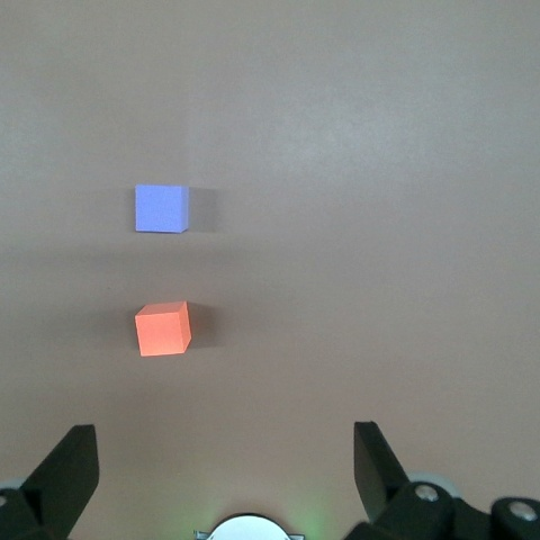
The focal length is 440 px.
Is the purple block @ (162, 208) sitting left or right of the fingertips? left
How deep is the purple block @ (162, 208) relative to the fingertips, in the gripper's pointing direction? 42.1 centimetres
